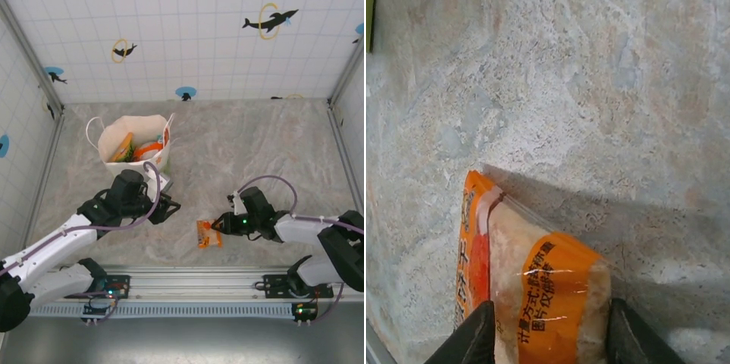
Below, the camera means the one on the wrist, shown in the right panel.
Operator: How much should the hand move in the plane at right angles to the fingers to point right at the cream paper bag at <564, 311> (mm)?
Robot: Right 3 mm; up 12 mm
